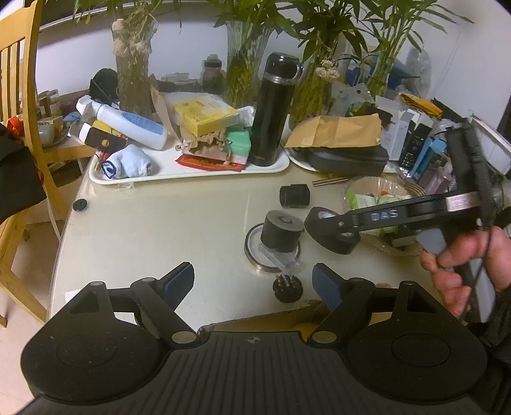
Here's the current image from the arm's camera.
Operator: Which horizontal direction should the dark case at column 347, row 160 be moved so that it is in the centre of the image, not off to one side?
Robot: left
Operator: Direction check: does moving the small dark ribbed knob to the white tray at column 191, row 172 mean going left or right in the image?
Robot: left
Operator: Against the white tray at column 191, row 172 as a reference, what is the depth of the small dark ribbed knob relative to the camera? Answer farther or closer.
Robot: closer
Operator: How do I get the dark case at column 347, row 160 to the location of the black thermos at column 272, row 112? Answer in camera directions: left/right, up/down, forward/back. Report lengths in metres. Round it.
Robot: left: 0.16 m, up: 0.08 m and back: 0.04 m
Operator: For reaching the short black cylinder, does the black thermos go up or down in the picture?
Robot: down
